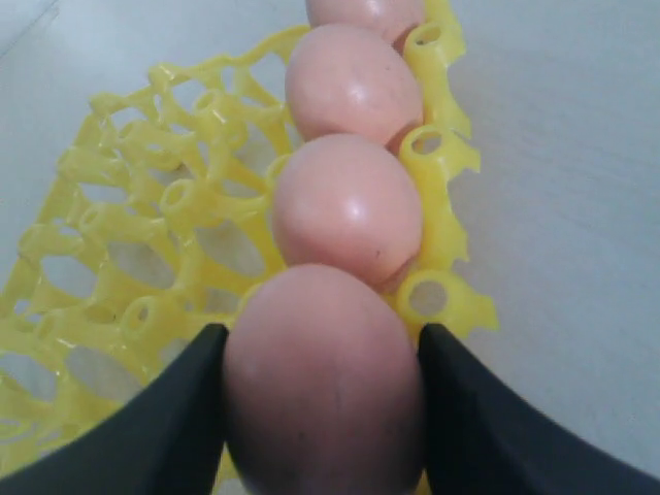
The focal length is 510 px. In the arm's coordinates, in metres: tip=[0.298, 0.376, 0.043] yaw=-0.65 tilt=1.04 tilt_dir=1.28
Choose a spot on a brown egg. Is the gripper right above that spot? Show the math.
Brown egg: pixel (347, 203)
Spot straight below the gripper: (326, 361)
Offset right in the picture ~ 0.010 m
Offset up in the picture ~ 0.036 m
Picture right, in the arm's axes = (cos(yaw), sin(yaw)) = (cos(-0.65), sin(-0.65)) = (0.796, -0.605)
Picture up, in the arm's axes = (-sin(yaw), cos(yaw)) = (0.605, 0.796)
Move = offset right * picture right + offset up * picture up = 0.010 * (0.796, -0.605) + 0.036 * (0.605, 0.796) = (0.030, 0.023) m
New position = tip + move = (0.298, 0.376) + (0.030, 0.023) = (0.328, 0.399) m
Length of the move = sqrt(0.030**2 + 0.023**2) = 0.038 m
Lined up (within 0.02 m)? 0.038 >= 0.02, so no
